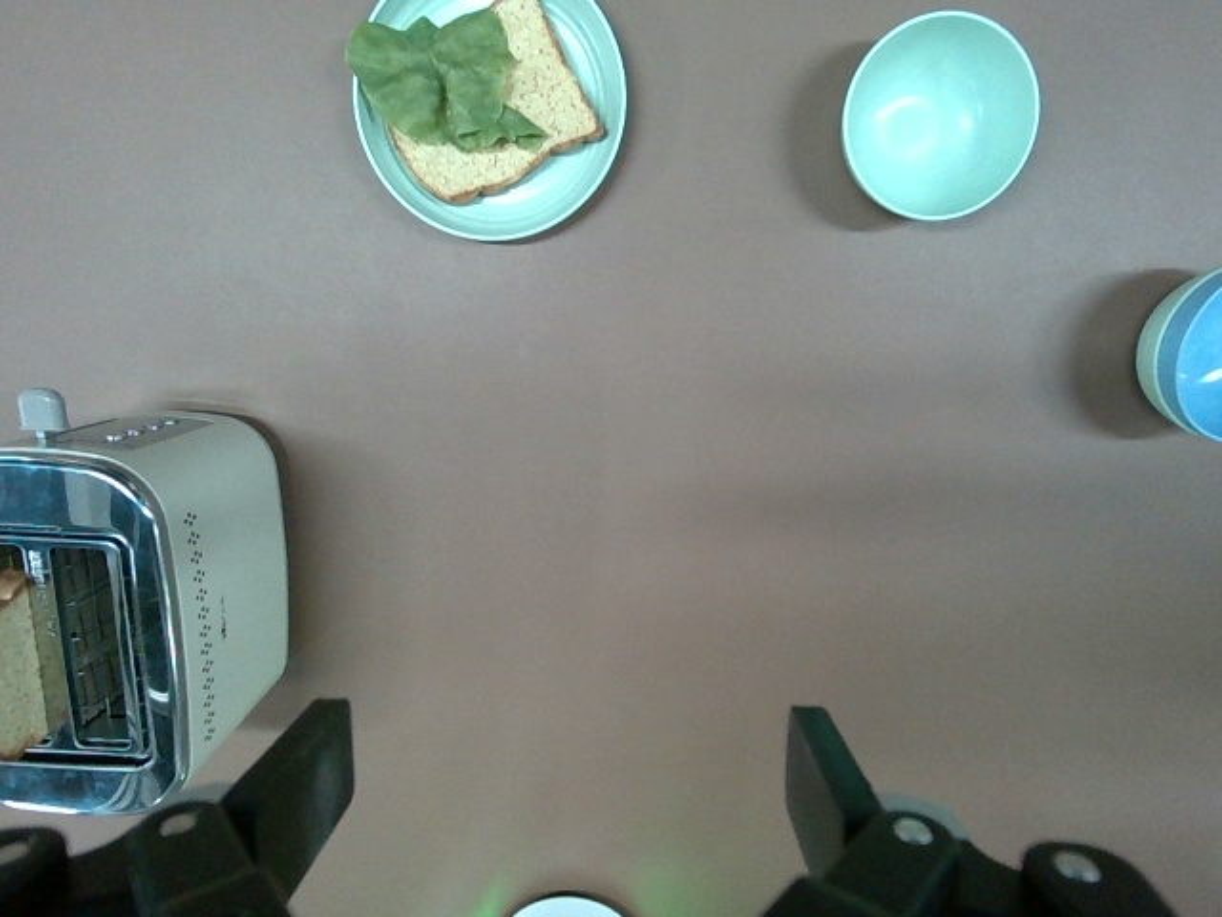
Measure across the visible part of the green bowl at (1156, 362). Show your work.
Actual span: about 10.4 cm
Edges: (1179, 287), (1179, 426)
Apparent span = 426 - 287 = 139 px
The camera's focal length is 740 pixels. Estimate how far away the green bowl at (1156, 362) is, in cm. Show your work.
Depth = focal length * actual span / apparent span = 740 * 10.4 / 139 = 55.4 cm
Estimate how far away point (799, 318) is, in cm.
59.2
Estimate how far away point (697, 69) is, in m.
0.554
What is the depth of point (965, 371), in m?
0.600
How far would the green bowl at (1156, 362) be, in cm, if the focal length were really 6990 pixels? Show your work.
Depth = focal length * actual span / apparent span = 6990 * 10.4 / 139 = 523.0 cm
